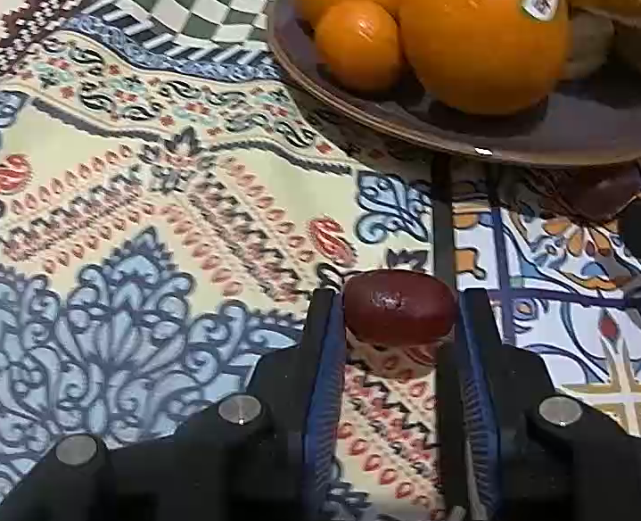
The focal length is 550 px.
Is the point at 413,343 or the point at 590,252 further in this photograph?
the point at 590,252

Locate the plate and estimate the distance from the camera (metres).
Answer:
(625,119), 0.179 metres

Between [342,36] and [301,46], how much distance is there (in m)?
0.03

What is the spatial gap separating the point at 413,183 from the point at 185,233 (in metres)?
0.07

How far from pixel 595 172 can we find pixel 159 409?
162 millimetres

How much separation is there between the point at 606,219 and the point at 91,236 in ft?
0.55

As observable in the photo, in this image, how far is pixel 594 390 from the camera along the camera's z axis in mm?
136

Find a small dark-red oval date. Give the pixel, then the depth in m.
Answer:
(399, 306), 0.120 m

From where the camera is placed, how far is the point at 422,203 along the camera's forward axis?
0.570 ft

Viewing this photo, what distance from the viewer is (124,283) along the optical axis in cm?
14.7

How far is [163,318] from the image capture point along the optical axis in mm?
143

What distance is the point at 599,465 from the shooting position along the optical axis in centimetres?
6.6

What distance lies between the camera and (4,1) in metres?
0.21

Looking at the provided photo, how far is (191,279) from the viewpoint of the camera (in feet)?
0.49

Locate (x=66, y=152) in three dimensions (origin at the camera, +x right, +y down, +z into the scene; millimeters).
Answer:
(-85, -32, 166)

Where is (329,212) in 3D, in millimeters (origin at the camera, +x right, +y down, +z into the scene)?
(3, -15, 168)

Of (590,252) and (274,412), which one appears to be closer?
(274,412)

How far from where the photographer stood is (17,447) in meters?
0.12

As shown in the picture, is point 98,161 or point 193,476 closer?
point 193,476
